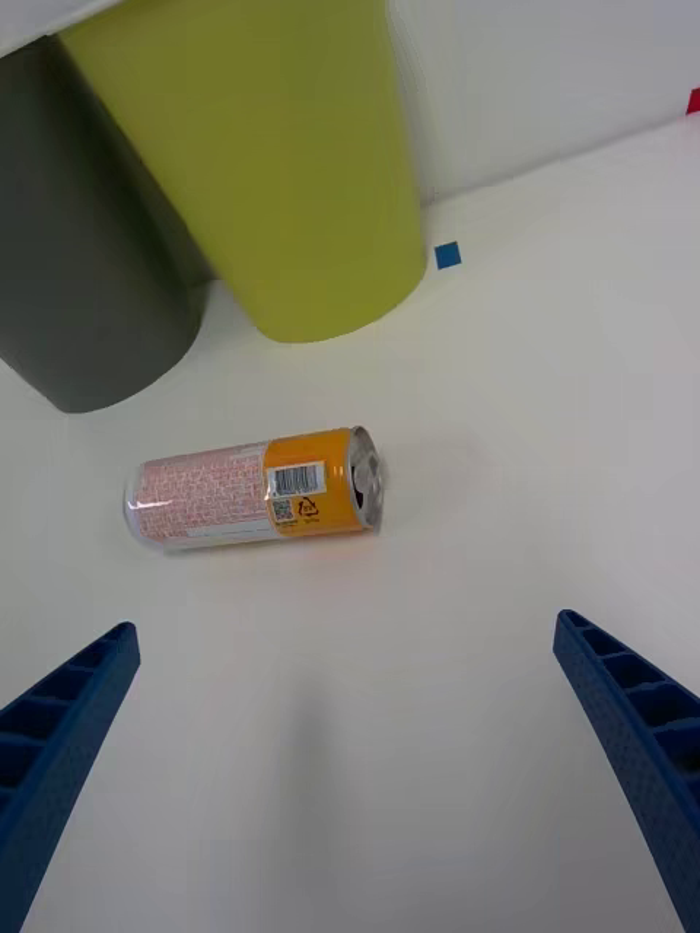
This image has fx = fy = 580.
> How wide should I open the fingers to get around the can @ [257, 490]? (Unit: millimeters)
51
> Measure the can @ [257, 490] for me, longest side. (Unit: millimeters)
139
